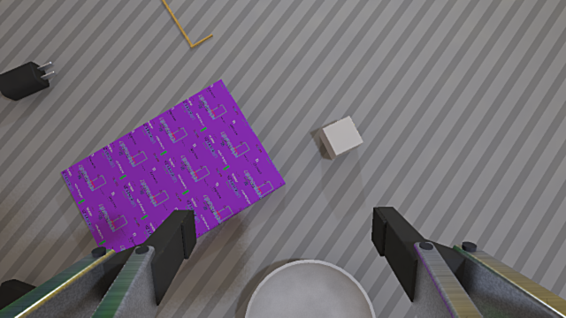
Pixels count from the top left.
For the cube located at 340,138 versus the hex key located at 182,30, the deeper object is the hex key.
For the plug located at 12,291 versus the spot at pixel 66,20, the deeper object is the spot at pixel 66,20.
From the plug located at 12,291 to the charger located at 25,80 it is 23.6 centimeters.
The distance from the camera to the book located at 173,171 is 35.9 centimeters.
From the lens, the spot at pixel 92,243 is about 36.2 centimeters away.
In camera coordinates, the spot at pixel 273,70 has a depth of 39.1 centimeters.
